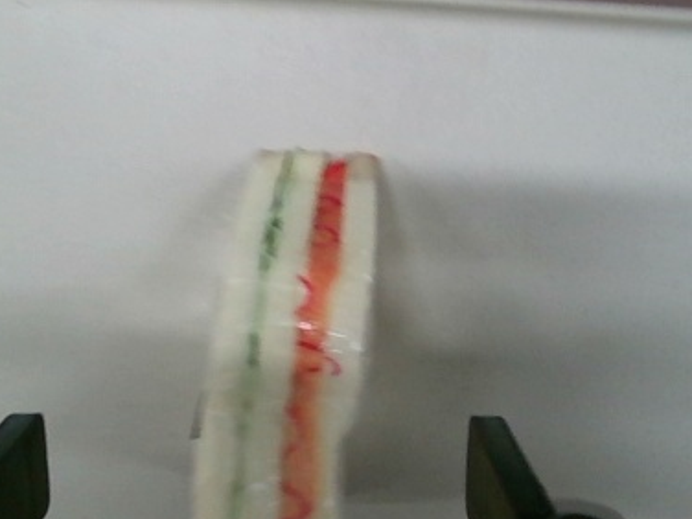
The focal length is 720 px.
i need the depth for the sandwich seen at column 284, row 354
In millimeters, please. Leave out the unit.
229
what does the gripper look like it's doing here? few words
Approaching a wrapped item, probably to grasp it
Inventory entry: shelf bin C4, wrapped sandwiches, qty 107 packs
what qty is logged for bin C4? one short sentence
Bin C4 is logged at 107 packs.
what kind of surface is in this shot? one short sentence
It's a plain, smooth white or light grey surface with soft shadows on it.
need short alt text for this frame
Blurry wrist-cam view of a wrapped layered sandwich
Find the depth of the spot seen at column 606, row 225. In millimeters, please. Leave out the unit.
283
